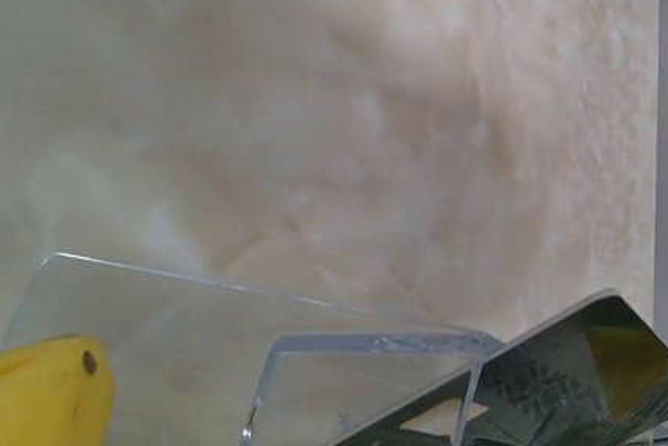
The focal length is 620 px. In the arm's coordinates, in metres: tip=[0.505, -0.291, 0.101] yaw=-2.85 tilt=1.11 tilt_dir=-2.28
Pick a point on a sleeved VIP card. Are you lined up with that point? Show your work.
Sleeved VIP card: pixel (590, 379)
Going straight down, the gripper lands at: (109, 312)
Error right in the picture ~ 0.039 m
Error up in the picture ~ -0.009 m
Picture right, in the arm's axes = (cos(yaw), sin(yaw)) = (cos(-2.85), sin(-2.85)) = (-0.958, -0.287)
Picture up, in the arm's axes = (-sin(yaw), cos(yaw)) = (0.287, -0.958)
Move = error right * picture right + error up * picture up = 0.039 * (-0.958, -0.287) + (-0.009) * (0.287, -0.958) = (-0.040, -0.003) m
New position = tip + move = (0.505, -0.291) + (-0.040, -0.003) = (0.465, -0.294) m
Distance to move = sqrt((-0.040)**2 + (-0.003)**2) = 0.040 m
Lined up (within 0.02 m)? 0.040 >= 0.02, so no
